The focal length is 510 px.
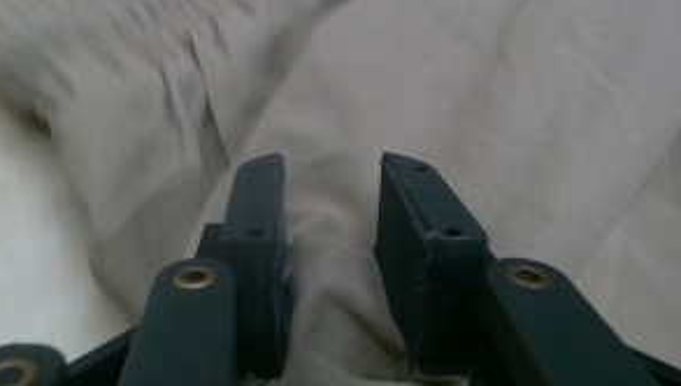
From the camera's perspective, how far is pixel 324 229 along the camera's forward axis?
0.10 m

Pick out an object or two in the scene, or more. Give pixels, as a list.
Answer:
- cloth (489,61)

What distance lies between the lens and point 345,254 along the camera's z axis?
0.318 feet

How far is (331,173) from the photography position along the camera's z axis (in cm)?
10.7

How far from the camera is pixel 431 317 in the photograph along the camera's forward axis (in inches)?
2.98

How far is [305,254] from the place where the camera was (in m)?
0.10

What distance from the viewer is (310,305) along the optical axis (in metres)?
0.09

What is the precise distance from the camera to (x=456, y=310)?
0.08 meters

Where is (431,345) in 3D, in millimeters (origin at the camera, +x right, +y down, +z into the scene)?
(13, 22, 77)

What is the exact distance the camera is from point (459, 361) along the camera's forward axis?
0.08 m

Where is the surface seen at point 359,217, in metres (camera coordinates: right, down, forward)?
(0.003, 0.005, 0.102)
